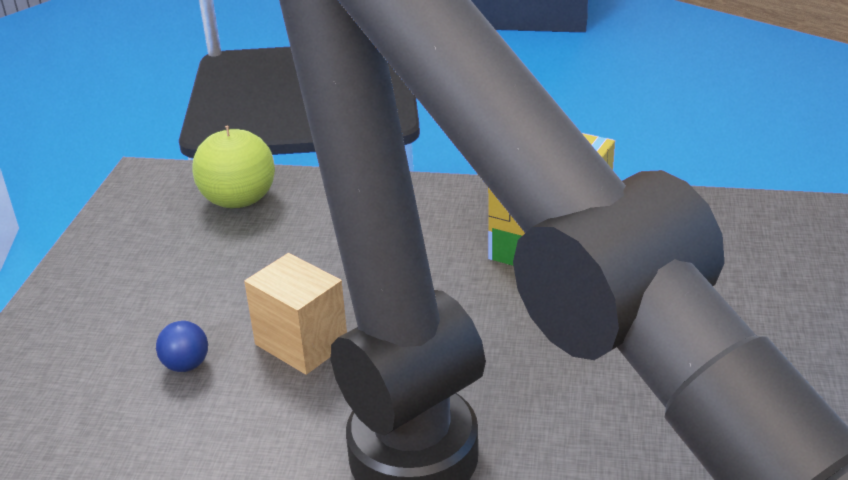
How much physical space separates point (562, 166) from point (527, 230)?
37 mm

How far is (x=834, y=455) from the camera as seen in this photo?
42.2 centimetres

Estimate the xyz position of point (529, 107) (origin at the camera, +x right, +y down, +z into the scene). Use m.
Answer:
(0.050, -0.063, 0.497)

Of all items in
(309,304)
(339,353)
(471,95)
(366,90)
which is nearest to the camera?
(471,95)

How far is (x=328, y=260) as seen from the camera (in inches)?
36.61

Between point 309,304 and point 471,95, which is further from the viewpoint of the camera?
point 309,304

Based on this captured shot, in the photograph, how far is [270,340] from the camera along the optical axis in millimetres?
818

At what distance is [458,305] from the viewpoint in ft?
2.199

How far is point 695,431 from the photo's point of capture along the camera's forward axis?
1.477 feet

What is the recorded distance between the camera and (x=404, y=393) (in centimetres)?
63.7

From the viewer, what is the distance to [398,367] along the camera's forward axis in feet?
2.085

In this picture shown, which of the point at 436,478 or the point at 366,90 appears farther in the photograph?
the point at 436,478

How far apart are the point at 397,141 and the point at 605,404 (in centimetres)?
28.3

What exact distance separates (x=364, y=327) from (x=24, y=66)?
2959 millimetres

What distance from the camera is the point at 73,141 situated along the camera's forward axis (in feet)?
9.366

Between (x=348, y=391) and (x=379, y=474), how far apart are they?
58mm

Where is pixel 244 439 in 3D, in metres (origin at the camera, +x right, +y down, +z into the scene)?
(-0.130, 0.144, 0.751)
